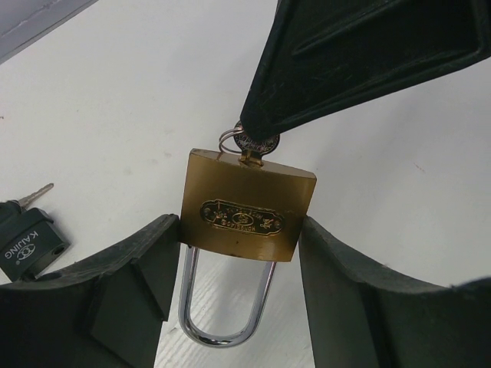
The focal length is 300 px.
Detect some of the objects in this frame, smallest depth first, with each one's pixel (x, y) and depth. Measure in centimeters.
- black padlock: [30, 241], 27.5 cm
- key: [25, 202], 31.2 cm

